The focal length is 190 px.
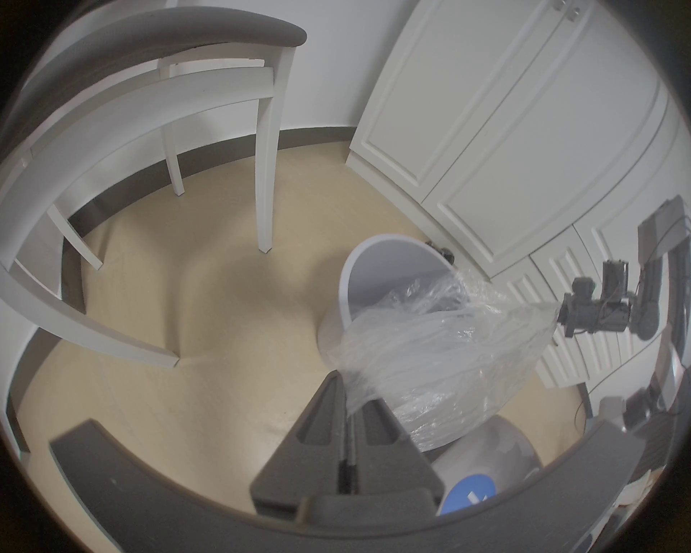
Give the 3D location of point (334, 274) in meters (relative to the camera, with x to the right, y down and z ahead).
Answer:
(-0.030, -0.007, 0.492)

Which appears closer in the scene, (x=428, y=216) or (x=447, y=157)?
(x=447, y=157)

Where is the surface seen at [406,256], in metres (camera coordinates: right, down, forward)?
(0.104, -0.036, 0.307)

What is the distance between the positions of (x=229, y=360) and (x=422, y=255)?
412mm

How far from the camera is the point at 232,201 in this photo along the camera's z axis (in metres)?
0.49

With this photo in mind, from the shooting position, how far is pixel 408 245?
28.9 centimetres

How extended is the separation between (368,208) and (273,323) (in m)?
0.53

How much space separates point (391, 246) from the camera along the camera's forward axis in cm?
28.5

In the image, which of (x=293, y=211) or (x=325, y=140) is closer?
(x=293, y=211)

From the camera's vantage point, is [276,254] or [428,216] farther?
[428,216]

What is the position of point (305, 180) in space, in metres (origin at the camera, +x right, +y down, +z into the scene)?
(-0.152, -0.365, 0.646)

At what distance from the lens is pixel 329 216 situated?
0.59 metres

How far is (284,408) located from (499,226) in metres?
0.78

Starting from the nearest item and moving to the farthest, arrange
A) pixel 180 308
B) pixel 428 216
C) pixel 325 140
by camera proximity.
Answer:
pixel 180 308
pixel 428 216
pixel 325 140

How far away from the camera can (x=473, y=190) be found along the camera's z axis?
50.1cm

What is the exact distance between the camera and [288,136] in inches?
26.44

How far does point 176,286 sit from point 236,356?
215mm

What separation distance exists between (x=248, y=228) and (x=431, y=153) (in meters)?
0.63

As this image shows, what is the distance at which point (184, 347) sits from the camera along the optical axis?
0.29 metres

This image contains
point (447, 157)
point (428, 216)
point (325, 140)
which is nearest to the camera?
point (447, 157)

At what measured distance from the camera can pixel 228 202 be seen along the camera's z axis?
48.7 centimetres

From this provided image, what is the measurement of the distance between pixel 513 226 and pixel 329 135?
926 mm

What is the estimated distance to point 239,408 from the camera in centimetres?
27.7
